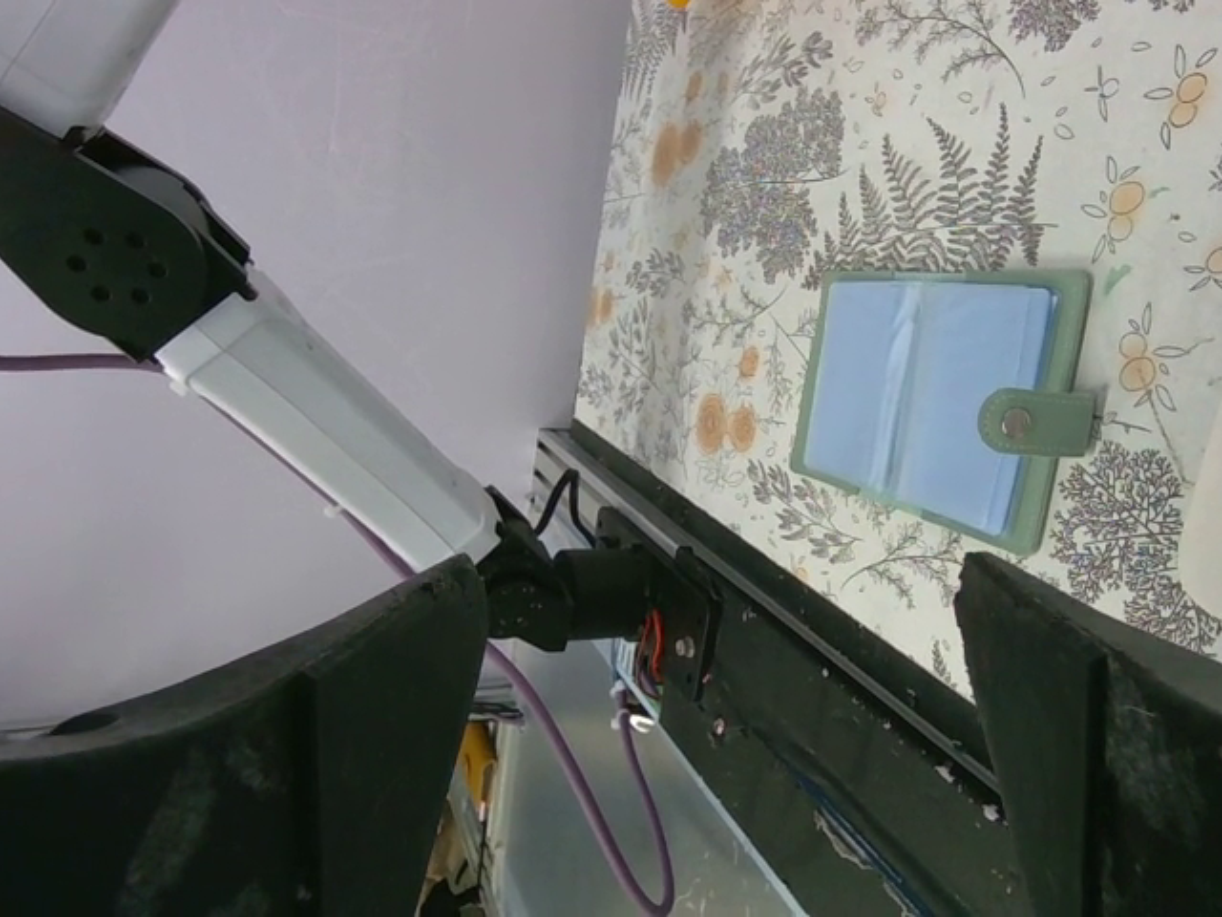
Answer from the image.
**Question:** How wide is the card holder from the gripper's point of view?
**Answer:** approx. 10.0 cm

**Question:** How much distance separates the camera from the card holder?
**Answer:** approx. 33.1 cm

